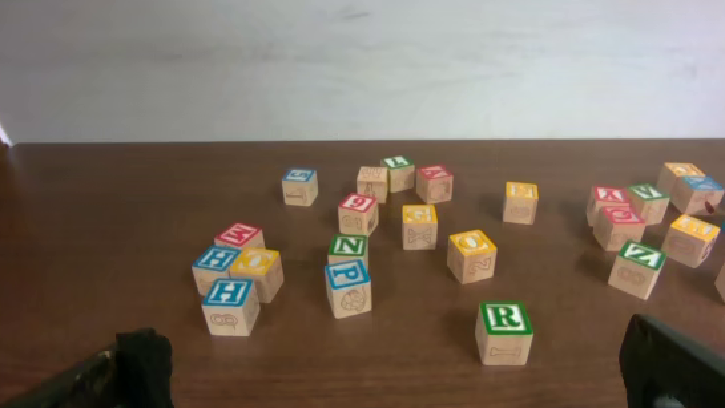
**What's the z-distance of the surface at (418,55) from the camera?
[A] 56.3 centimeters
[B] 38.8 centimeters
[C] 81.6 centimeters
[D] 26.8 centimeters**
A

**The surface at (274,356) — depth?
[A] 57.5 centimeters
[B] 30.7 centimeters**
B

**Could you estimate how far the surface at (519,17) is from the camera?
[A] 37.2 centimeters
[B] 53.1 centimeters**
B

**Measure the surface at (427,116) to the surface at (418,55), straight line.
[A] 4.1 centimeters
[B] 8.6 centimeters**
B

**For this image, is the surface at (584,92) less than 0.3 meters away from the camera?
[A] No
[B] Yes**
A

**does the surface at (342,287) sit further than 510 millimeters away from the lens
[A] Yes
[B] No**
B

